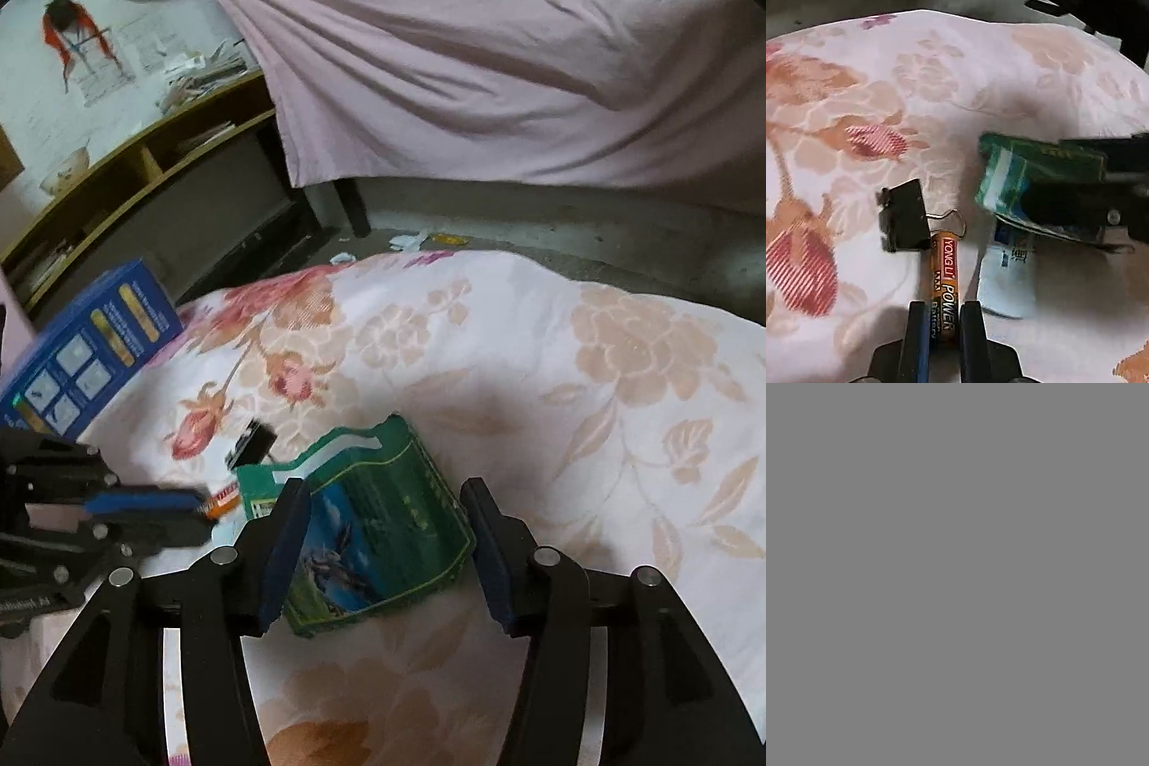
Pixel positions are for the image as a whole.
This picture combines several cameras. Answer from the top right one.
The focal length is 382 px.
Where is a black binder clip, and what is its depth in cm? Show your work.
Pixel: (904, 217)
Endpoints: (879, 221), (927, 214)
Apparent span = √((927 - 879)² + (221 - 214)²) = 49 px
Actual span ≈ 1.8 cm
Depth = focal length · actual span / apparent span = 382 · 1.8 / 49 = 14.0 cm
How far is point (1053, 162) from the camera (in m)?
0.154
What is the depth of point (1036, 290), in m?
0.136
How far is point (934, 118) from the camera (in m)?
0.170
